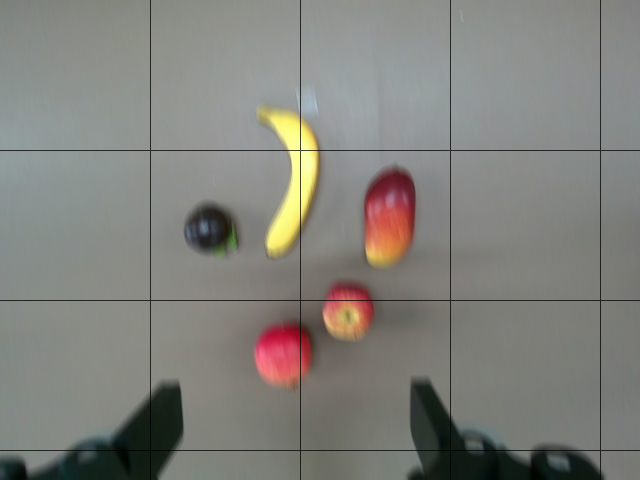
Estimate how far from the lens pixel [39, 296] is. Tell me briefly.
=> Roughly 583 millimetres.
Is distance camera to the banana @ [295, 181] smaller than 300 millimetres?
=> No
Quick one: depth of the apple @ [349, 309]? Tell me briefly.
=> Roughly 484 millimetres.
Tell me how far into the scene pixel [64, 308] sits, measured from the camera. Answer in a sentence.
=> It's about 584 millimetres away.
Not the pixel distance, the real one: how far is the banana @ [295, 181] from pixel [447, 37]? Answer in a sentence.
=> It's about 257 millimetres.
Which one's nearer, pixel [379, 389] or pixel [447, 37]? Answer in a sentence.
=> Pixel [447, 37] sits closer.
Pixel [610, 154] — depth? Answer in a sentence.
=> Its depth is about 481 millimetres.
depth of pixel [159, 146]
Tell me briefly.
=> Close to 526 millimetres.
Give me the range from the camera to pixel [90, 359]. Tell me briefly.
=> Somewhere near 596 millimetres.
